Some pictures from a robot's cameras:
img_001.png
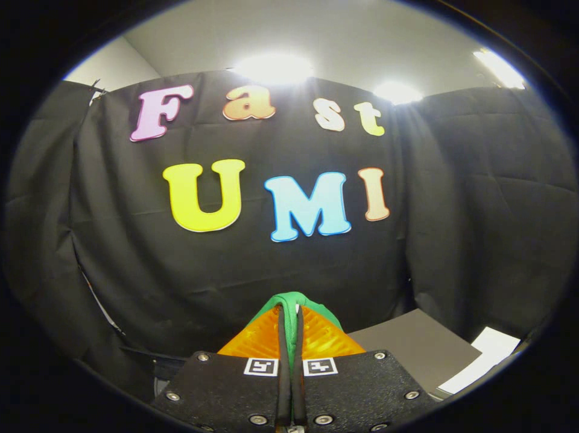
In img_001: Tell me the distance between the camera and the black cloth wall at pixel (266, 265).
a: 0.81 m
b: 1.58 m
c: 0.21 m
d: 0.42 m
a
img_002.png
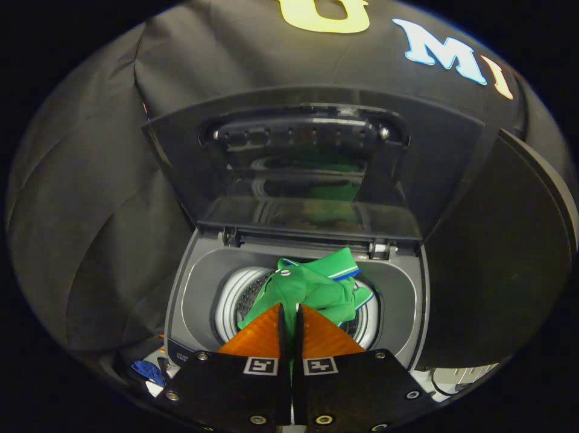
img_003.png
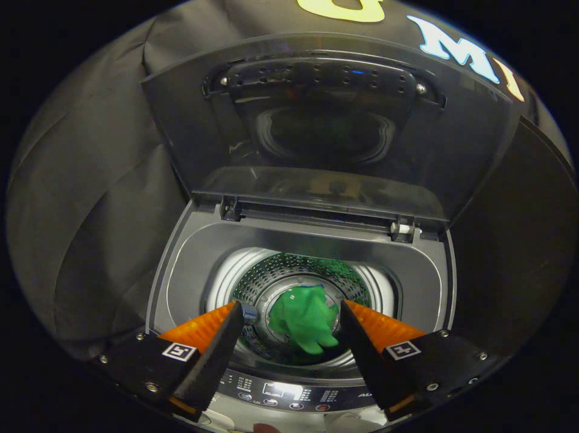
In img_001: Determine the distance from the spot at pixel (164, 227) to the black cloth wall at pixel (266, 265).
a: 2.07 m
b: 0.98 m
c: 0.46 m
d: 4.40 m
c
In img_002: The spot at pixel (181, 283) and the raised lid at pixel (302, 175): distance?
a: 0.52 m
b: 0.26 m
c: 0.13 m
b
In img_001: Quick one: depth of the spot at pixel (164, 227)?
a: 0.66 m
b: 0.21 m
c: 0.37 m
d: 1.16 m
a
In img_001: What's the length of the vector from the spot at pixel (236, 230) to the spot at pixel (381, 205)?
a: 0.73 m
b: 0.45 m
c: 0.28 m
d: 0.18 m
a
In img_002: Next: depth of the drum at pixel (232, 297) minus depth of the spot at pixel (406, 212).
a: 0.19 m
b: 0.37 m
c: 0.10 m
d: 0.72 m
c
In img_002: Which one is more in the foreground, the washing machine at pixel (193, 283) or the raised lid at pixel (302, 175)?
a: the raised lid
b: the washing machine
a
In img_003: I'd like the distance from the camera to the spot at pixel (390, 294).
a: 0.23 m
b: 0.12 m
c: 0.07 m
a
